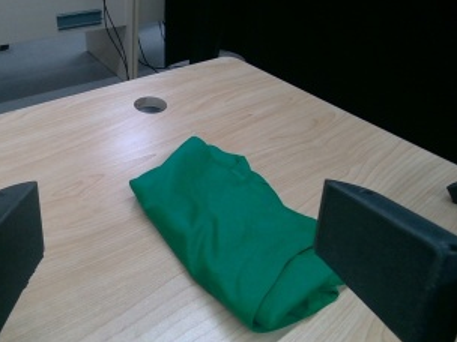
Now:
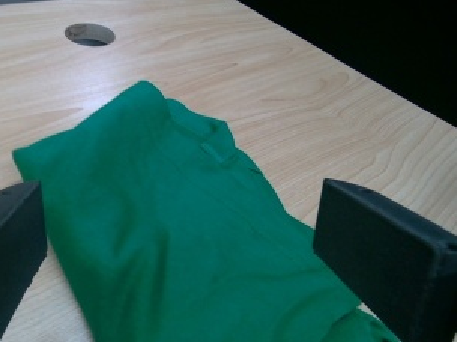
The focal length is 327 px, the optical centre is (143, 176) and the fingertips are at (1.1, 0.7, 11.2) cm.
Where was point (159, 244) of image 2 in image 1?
[212, 222]
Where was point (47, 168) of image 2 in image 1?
[150, 188]
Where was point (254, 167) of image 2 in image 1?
[264, 181]
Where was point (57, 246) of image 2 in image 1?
[159, 226]
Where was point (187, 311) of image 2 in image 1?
[230, 249]
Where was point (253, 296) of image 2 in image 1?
[262, 241]
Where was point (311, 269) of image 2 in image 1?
[294, 230]
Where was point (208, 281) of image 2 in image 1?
[239, 237]
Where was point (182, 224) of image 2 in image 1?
[224, 213]
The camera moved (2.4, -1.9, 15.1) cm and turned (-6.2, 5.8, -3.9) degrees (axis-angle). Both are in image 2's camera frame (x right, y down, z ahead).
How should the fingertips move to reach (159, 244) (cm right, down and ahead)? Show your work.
In image 1: (212, 222)
Lens distortion: small
With the camera's turn undone = (212, 222) rotated by (6.2, -5.8, 3.9) degrees = (176, 189)
Shift in y = 189 - 244 = -55 px
Pixels from centre = 189 - 176 = 13 px
Depth = (focal length * move down - pixels from centre * move ahead) / shift = (327 * (-1.9) - 13 * 15.1) / (-55) = (-621.3 - 196.3) / (-55) = -817.6 / (-55) = 14.9 cm
Right of the camera = (x - centre x) * depth / focal length = (159 - 143) * 14.9 / 327 = 0.7 cm
Down from the camera = (y - centre y) * depth / focal length = (244 - 176) * 14.9 / 327 = 3.1 cm
From the fingertips = (right, down, depth) - fingertips = (0.7, 3.1, 14.9) - (1.1, 0.7, 11.2) = (-0.4, 2.4, 3.7) cm
Between the fingers? no
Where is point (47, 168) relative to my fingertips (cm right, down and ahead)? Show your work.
In image 1: (150, 188)
Lens distortion: small
With the camera's turn undone = (150, 188) rotated by (6.2, -5.8, 3.9) degrees = (117, 152)
Shift in x = 117 - 47 = 70 px
Pixels from centre = 117 - 143 = -26 px
Depth = (focal length * move right - pixels from centre * move ahead) / shift = (327 * 2.4 - (-26) * 15.1) / 70 = (784.8 - (-392.6)) / 70 = 1177.4 / 70 = 16.8 cm
Right of the camera = (x - centre x) * depth / focal length = (47 - 143) * 16.8 / 327 = -4.9 cm
Down from the camera = (y - centre y) * depth / focal length = (168 - 176) * 16.8 / 327 = -0.4 cm
From the fingertips = (right, down, depth) - fingertips = (-4.9, -0.4, 16.8) - (1.1, 0.7, 11.2) = (-6.0, -1.1, 5.6) cm
Between the fingers? no
